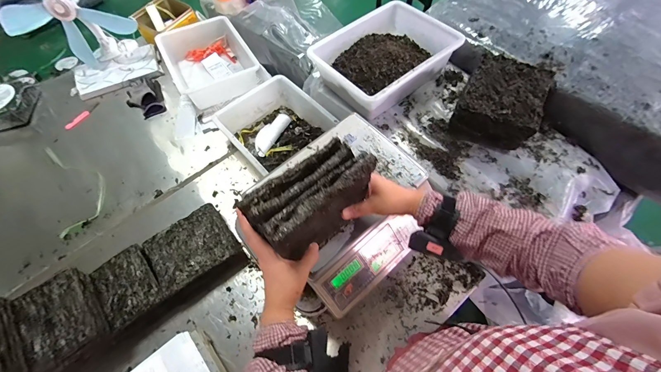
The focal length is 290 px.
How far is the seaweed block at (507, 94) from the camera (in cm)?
75.7
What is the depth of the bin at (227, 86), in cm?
111.6
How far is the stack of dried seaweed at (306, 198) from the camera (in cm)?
42.0
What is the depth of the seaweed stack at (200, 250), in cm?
78.2
